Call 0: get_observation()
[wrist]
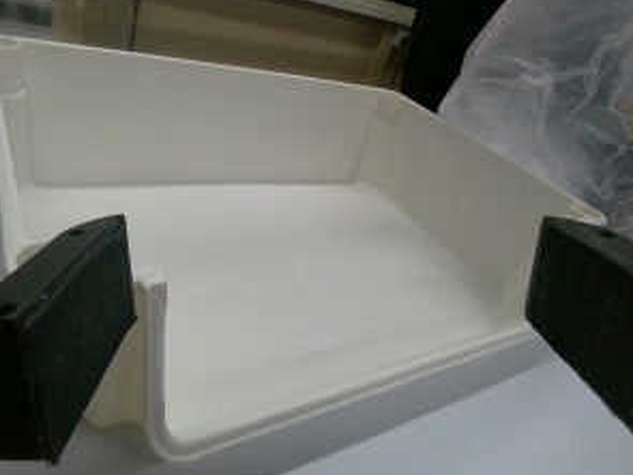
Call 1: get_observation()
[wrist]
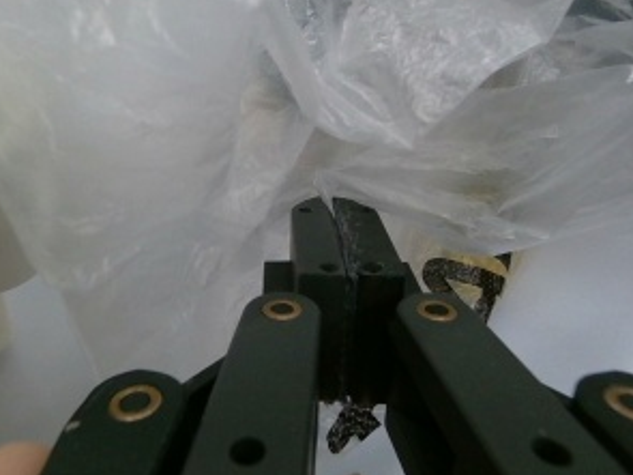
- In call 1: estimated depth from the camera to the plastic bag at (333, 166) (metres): 0.122
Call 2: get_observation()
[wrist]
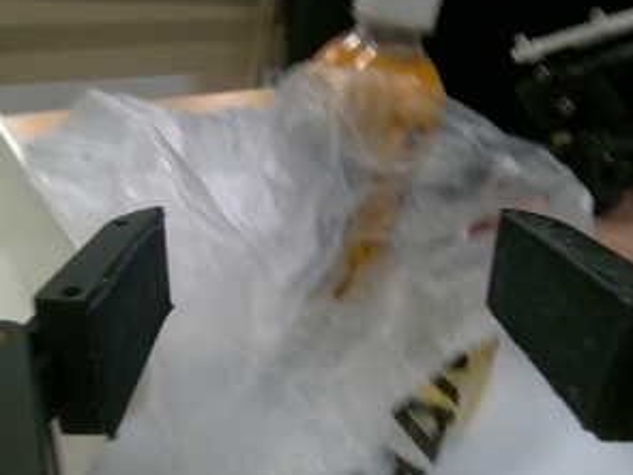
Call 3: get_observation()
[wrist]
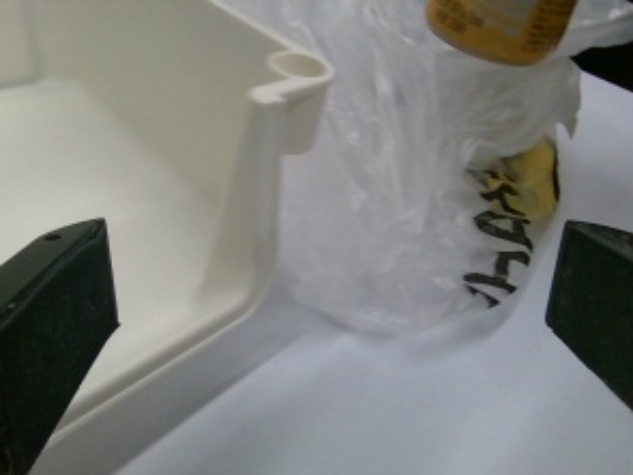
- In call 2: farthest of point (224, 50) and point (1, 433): point (224, 50)
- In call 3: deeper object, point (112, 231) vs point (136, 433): point (112, 231)
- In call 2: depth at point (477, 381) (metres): 0.209
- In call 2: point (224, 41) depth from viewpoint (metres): 1.662
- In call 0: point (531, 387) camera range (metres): 0.258
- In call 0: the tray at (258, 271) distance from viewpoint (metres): 0.266
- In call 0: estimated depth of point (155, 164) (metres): 0.296
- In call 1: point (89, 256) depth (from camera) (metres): 0.122
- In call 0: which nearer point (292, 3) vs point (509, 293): point (509, 293)
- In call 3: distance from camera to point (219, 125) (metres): 0.170
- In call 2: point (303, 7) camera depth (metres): 1.459
